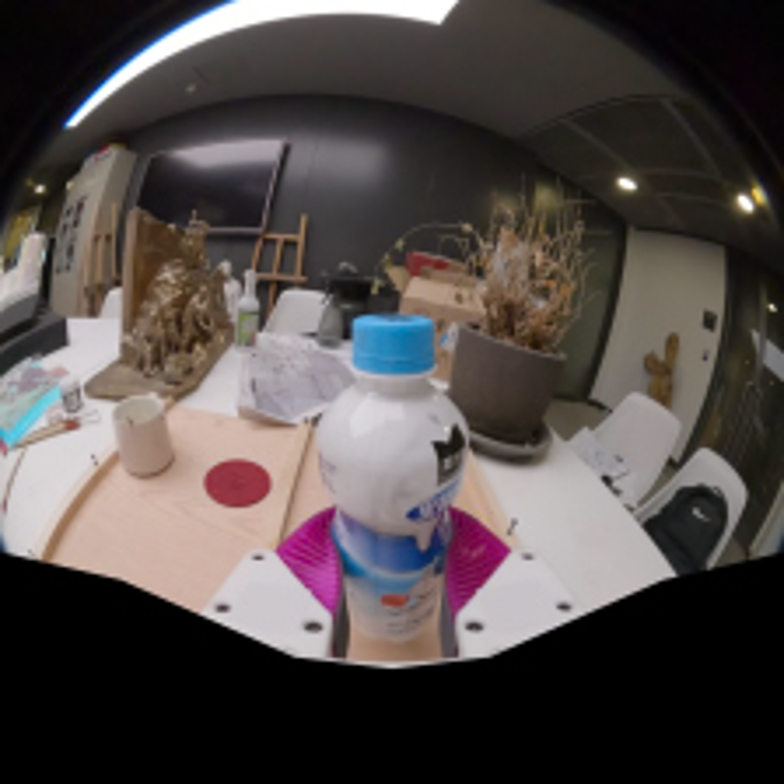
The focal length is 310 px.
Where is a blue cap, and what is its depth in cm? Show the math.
Location: (393, 344)
Opposite edges: (355, 344), (432, 344)
Size in pixels = 432 - 355 = 77 px
Actual size ≈ 2.3 cm
Distance = focal length * actual size / size in pixels = 310 * 2.3 / 77 = 9.3 cm
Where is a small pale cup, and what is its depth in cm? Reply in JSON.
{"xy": [145, 435], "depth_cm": 27.0}
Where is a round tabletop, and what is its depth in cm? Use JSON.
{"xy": [239, 484], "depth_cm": 33.1}
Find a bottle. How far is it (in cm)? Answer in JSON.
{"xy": [393, 491], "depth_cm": 8.8}
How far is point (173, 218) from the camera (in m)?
1.816
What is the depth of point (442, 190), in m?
2.256
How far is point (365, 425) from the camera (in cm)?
9.2
